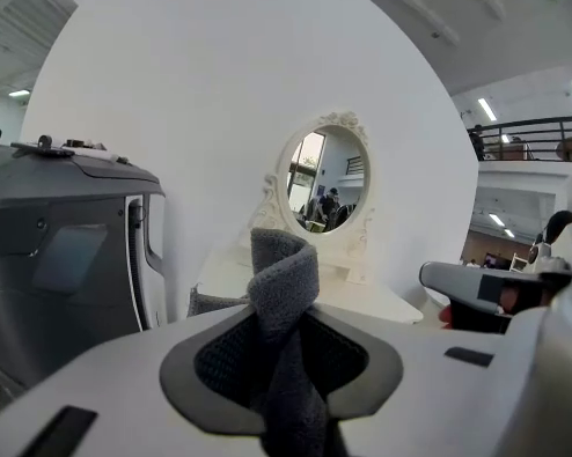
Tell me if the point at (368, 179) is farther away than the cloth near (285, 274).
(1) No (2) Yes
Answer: 2
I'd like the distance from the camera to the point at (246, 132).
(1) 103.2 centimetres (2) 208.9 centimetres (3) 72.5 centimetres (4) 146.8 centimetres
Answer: 3
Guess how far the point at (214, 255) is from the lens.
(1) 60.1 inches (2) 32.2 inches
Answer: 2
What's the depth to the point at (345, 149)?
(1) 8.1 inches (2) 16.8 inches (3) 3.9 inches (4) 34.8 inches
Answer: 4
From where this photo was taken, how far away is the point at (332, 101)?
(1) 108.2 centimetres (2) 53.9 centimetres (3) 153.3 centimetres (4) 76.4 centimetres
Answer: 4
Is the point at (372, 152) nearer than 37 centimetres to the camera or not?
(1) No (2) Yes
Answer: 1
